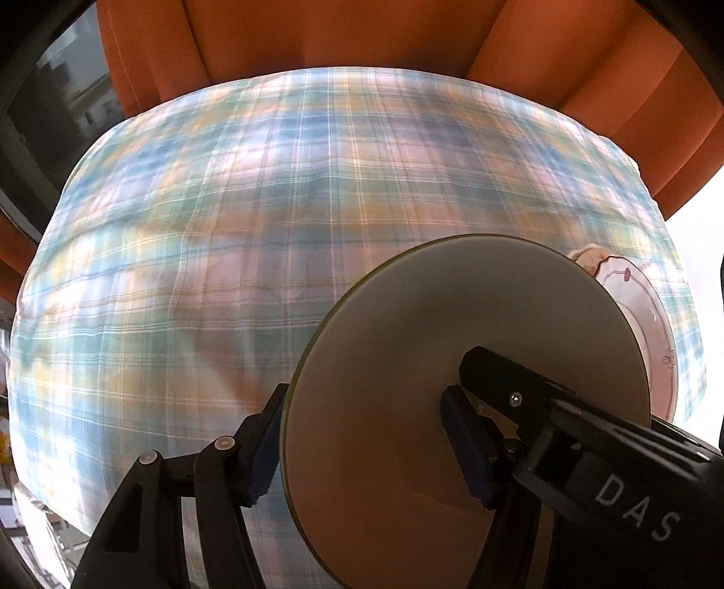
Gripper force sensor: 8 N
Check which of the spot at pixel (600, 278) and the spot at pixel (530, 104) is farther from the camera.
Farther: the spot at pixel (530, 104)
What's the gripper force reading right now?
8 N
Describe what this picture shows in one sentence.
A black gripper holds a plain round dish over a table with a pastel checked cloth, with more dishes at the right and orange-brown curtains behind.
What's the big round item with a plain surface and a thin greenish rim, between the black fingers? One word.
Plate
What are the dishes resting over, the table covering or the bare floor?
The dishes are over the checked cloth covering the table.
